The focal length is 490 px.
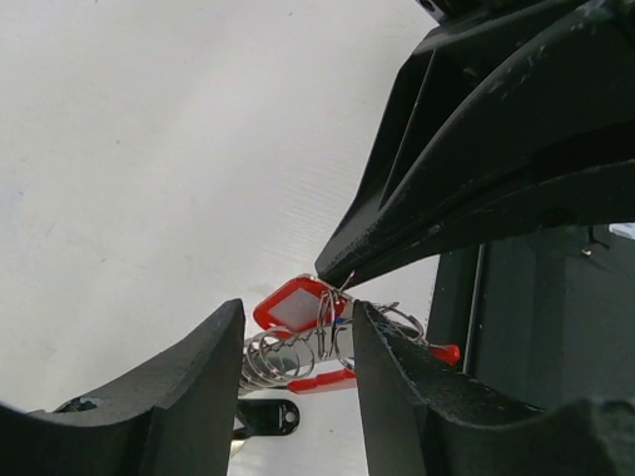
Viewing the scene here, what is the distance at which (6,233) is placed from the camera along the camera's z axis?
319 millimetres

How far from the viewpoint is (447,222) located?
0.436 ft

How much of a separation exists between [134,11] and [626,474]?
49.2 cm

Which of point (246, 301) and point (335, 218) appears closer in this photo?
point (246, 301)

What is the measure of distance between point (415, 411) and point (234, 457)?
9.61 inches

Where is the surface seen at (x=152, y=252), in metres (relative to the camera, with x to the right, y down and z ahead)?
(-0.113, 0.010, 0.332)

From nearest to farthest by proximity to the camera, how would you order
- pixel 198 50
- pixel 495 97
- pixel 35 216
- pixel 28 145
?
pixel 495 97 < pixel 35 216 < pixel 28 145 < pixel 198 50

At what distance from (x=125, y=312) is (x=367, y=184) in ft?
0.685

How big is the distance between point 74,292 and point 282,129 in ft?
0.658

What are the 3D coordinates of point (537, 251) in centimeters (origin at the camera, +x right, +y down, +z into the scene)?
(17.4, 1.1, 39.2)

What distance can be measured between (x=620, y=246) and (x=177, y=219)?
355 millimetres

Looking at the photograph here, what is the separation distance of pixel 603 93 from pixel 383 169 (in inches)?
3.37

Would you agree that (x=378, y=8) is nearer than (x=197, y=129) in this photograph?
No

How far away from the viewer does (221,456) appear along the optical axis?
4.32 inches

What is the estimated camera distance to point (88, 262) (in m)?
0.320

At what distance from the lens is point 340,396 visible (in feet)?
1.019

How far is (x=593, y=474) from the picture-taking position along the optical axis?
34 millimetres

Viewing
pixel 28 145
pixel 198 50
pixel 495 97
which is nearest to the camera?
pixel 495 97

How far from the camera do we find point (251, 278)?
0.337m

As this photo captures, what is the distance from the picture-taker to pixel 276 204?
0.369m

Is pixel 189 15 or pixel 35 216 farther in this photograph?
pixel 189 15

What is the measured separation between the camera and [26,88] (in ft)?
1.233

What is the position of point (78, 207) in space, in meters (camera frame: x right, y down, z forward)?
(-0.167, -0.021, 0.337)
